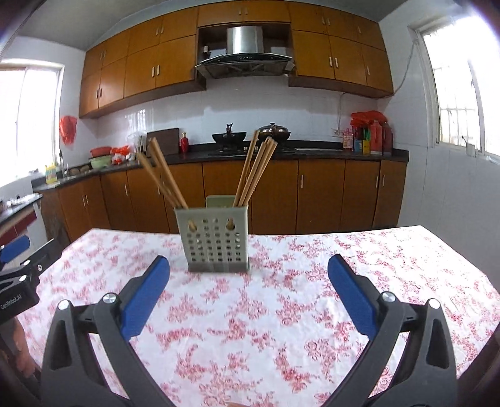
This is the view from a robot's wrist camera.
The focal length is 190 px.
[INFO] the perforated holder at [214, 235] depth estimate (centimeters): 33.0
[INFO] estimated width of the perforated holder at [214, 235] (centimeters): 12.1
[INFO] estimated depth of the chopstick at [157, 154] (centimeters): 26.2
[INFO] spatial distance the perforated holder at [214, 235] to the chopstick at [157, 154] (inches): 6.5
